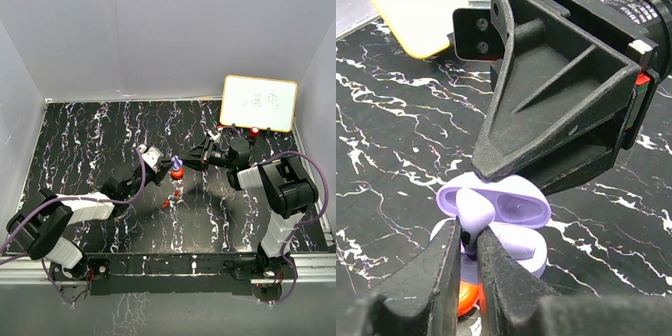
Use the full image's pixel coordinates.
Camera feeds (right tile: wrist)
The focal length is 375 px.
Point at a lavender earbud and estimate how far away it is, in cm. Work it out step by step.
Position in the image: (475, 222)
Endpoints: (459, 220), (495, 212)
Size in pixels = √((495 − 459)² + (220 − 212)²) = 37 px
Real size ≈ 1.4 cm
Distance from the camera = focal length × real size / size in pixels = 375 × 1.4 / 37 = 14.2 cm
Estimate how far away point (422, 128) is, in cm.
42.2
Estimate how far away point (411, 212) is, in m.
0.35
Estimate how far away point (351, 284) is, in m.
0.30
